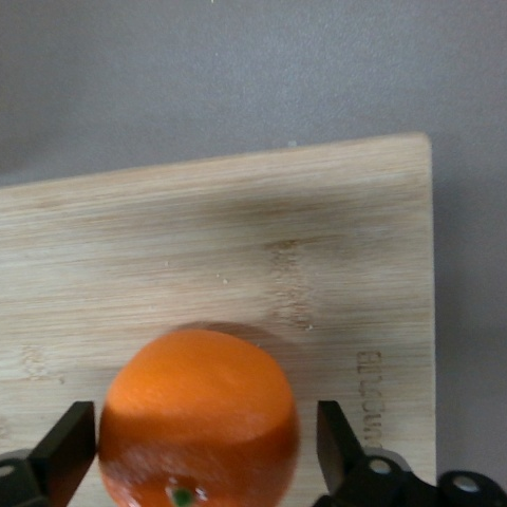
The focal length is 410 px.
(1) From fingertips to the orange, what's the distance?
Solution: 0.039 metres.
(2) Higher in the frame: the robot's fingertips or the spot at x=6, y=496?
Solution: The robot's fingertips.
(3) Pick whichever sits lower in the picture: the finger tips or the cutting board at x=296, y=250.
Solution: The finger tips.
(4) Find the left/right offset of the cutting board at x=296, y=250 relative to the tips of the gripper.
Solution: 0.035 metres to the right.
